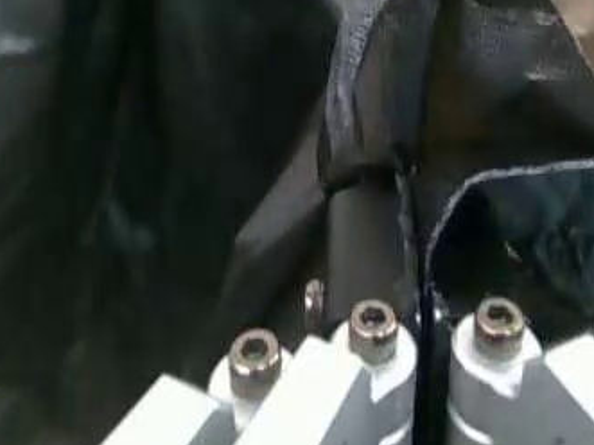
[request] Need depth of the surface at <24, 426> from the camera.
a: 181 millimeters
b: 392 millimeters
c: 848 millimeters
d: 84 millimeters
[reply] b
[request] Could you tell me how far apart the surface at <383, 237> and the surface at <24, 426> really are?
a: 514 millimeters
b: 350 millimeters
c: 756 millimeters
[reply] b
[request] Checking: how far is the surface at <214, 13> from my camera right now?
a: 745 millimeters
b: 366 millimeters
c: 180 millimeters
d: 89 millimeters
[reply] b
